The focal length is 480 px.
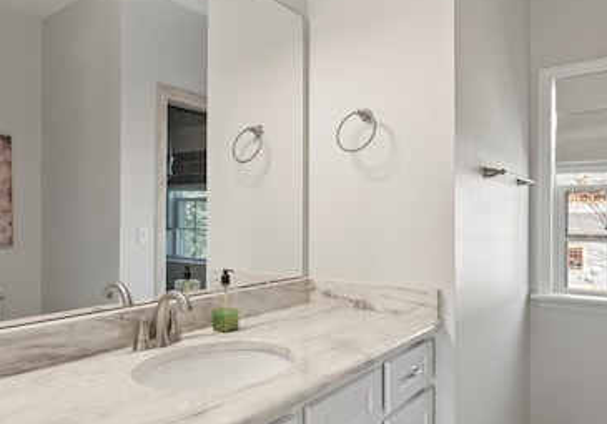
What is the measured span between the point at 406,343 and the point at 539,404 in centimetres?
178

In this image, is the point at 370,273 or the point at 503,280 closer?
the point at 370,273

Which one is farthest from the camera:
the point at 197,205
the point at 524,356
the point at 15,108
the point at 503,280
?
the point at 524,356

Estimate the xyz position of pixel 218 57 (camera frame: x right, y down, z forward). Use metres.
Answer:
(-0.30, -0.55, 1.71)

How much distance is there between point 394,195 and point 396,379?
689 mm

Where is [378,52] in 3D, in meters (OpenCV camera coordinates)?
(0.29, -0.62, 1.89)

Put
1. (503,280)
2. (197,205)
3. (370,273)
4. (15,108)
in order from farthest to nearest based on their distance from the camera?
1. (503,280)
2. (370,273)
3. (197,205)
4. (15,108)

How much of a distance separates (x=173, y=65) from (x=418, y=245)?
105 cm

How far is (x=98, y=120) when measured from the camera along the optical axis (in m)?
1.28

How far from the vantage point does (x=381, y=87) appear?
1881 mm

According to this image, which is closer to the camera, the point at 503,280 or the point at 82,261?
the point at 82,261

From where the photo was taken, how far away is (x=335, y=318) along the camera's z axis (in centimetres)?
174

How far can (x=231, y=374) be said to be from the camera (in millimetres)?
1378

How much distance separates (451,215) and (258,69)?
0.92m

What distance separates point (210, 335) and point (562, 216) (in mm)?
2225

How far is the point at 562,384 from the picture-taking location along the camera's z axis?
8.79ft

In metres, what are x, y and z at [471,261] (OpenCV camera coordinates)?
(0.64, 0.19, 1.85)

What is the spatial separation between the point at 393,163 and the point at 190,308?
93cm

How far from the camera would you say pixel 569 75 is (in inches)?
107

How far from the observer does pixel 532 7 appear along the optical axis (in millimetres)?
2814

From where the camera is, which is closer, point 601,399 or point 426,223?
point 426,223

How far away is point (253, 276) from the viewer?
1847 millimetres

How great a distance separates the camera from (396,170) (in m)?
1.83
